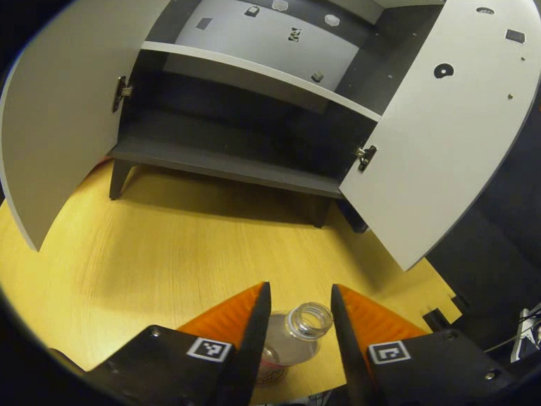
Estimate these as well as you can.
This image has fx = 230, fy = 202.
Operator: camera distance: the spot at pixel x=458, y=232 less than the spot at pixel x=261, y=98?
Robot: No.
Operator: Could you estimate how far the spot at pixel x=382, y=39 is from the camera? Tell me briefly.
Robot: Estimated at 14.7 in.
Operator: distance the spot at pixel x=133, y=125 and the spot at pixel x=187, y=72
Tell me briefly.
Robot: About 8.6 in, straight-line.
